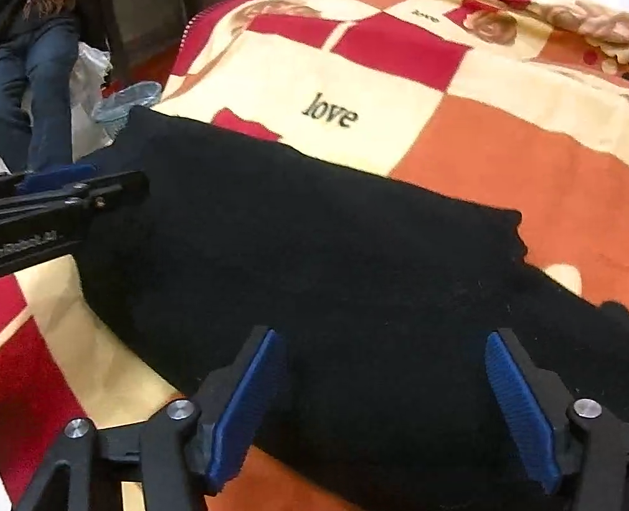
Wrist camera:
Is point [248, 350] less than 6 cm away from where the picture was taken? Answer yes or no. No.
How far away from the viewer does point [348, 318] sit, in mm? 149 mm.
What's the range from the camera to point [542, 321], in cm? 13.2 cm.
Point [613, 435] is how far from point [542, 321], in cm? 8.4 cm.
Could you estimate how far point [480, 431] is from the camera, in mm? 110 mm.
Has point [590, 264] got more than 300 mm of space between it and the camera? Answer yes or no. No.
